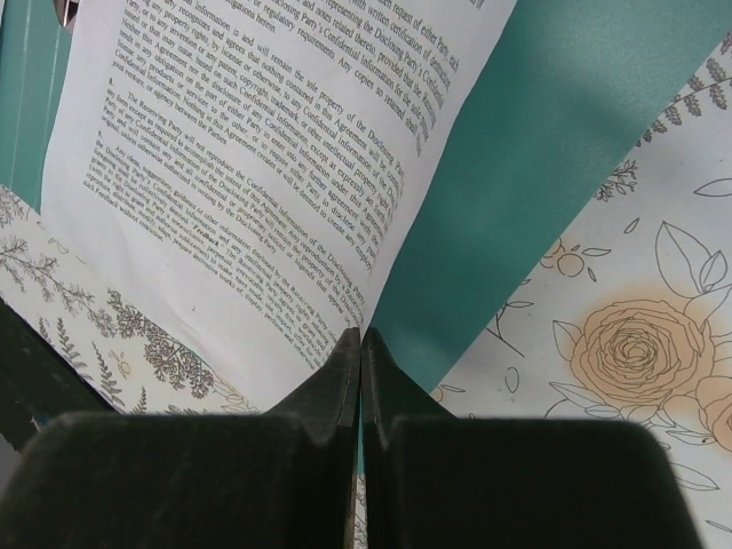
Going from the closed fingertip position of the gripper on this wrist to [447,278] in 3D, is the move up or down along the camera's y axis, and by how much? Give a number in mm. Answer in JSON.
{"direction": "up", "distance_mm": 20}

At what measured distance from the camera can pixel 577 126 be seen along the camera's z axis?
0.451 feet

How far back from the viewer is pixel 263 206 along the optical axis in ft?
0.62

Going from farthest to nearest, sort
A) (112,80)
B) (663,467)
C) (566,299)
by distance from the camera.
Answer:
(112,80), (566,299), (663,467)

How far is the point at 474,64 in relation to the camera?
14.4 centimetres

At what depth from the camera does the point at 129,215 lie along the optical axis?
0.723 ft

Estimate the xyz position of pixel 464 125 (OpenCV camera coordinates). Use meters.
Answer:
(0.033, -0.052, 0.151)

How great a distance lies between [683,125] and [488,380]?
0.346 ft

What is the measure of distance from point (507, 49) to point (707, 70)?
2.13 inches

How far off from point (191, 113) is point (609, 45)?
0.16m

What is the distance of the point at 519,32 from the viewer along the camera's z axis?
0.14 metres

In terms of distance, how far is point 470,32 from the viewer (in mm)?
141

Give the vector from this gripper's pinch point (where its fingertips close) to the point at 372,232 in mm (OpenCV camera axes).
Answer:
(4, -37, 25)

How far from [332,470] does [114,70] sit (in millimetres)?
218

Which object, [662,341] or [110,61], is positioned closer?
[662,341]

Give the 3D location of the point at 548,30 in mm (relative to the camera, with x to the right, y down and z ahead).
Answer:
(54, -74, 133)

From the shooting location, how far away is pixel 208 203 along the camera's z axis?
0.20 meters

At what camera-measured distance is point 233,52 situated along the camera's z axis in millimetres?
174

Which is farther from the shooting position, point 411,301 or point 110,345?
point 110,345

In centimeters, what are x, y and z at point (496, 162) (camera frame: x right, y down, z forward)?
(4.4, -3.9, 15.0)

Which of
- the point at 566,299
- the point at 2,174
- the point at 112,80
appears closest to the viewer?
the point at 566,299

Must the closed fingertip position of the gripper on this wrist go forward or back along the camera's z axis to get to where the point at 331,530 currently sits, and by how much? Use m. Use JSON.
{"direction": "back", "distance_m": 0.087}

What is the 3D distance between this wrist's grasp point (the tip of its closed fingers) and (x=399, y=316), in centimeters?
3.6

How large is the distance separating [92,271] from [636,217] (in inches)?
10.42

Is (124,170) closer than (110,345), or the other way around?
(124,170)

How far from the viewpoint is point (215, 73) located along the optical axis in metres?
0.18

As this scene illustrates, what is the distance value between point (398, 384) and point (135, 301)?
19.9 cm
